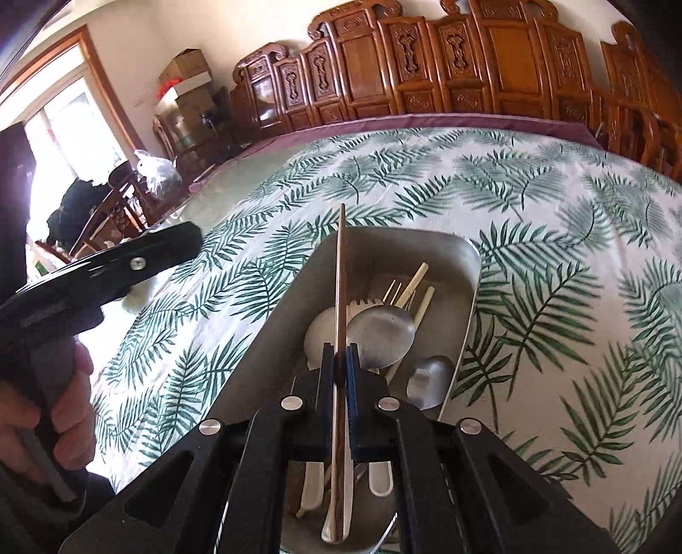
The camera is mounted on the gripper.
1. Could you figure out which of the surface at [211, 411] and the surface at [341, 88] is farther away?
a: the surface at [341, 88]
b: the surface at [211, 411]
a
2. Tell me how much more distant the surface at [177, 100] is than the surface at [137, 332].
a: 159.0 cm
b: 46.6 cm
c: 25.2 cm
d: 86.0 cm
d
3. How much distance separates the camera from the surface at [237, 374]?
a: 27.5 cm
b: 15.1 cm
b
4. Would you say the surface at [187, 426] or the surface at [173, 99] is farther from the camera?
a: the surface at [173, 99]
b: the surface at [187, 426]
a
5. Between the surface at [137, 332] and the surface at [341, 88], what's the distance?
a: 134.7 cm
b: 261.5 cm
a
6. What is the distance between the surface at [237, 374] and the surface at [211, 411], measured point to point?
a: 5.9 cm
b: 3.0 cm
b
